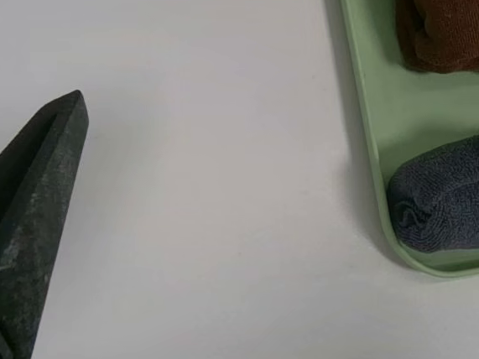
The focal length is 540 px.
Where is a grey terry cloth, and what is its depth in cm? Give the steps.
Location: (455, 205)
Opposite edges: (438, 148), (468, 248)
Size in pixels = √((468 - 438)² + (248 - 148)²) = 104 px
Real size ≈ 5.0 cm
Depth = focal length · real size / size in pixels = 540 · 5.0 / 104 = 26.0 cm
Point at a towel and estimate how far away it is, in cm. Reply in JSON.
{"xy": [470, 0], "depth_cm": 27.8}
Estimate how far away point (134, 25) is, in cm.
30.4
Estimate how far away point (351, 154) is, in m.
0.304
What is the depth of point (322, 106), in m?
0.309
